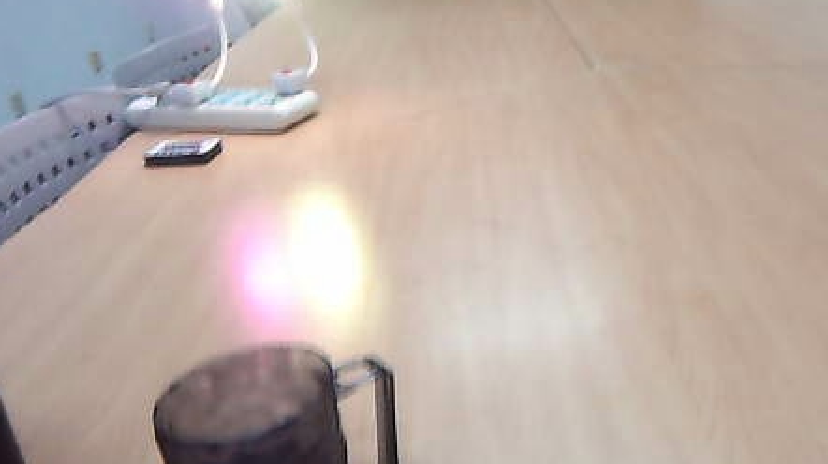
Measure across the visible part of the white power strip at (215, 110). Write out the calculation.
True size: about 28.4 cm
Endpoints: (126, 110), (317, 110)
Size in the image = 317 - 126 = 191 px
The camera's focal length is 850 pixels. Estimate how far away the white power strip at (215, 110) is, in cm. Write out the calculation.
Distance from the camera = focal length * true size / size in the image = 850 * 28.4 / 191 = 126.4 cm
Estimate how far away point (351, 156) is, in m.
1.037
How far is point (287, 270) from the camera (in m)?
0.740
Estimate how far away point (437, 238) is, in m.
0.770
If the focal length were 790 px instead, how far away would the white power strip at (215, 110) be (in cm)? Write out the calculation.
Distance from the camera = focal length * true size / size in the image = 790 * 28.4 / 191 = 117.5 cm
